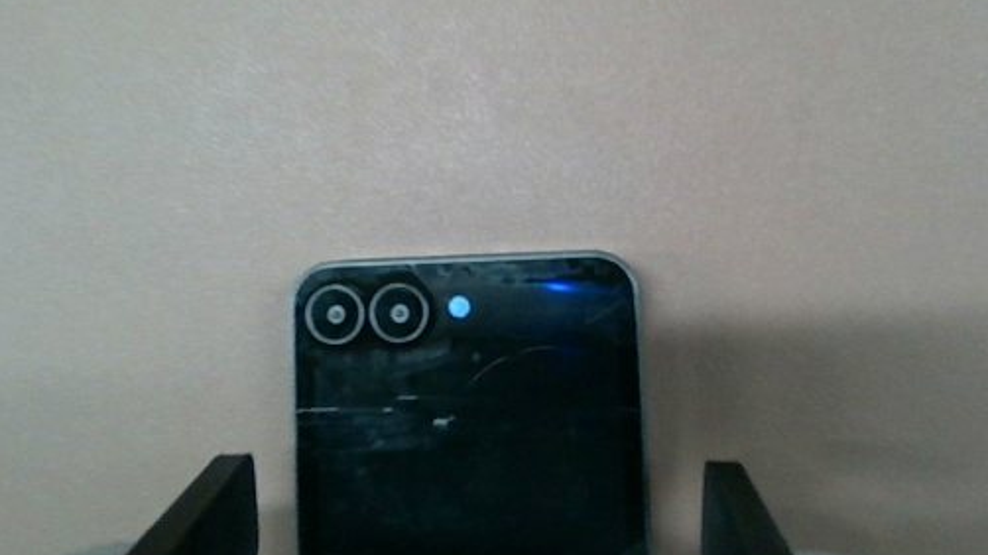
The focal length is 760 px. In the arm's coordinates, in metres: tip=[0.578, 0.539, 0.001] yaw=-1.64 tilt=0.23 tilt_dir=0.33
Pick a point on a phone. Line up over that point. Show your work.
Phone: pixel (473, 467)
Spot straight below the gripper: (486, 478)
Error right in the picture ≈ 0.000 m
Error up in the picture ≈ 0.006 m
Picture right, in the arm's axes = (cos(yaw), sin(yaw)) = (cos(-1.64), sin(-1.64)) = (-0.069, -0.998)
Picture up, in the arm's axes = (-sin(yaw), cos(yaw)) = (0.998, -0.069)
Move = error right * picture right + error up * picture up = 0.000 * (-0.069, -0.998) + 0.006 * (0.998, -0.069) = (0.006, 0.000) m
Goal = tip + move = (0.578, 0.539) + (0.006, 0.000) = (0.584, 0.539) m
Length of the move = sqrt(0.006^2 + 0.000^2) = 0.006 m
Lined up already (within 0.02 m)? 0.006 < 0.02, so yes
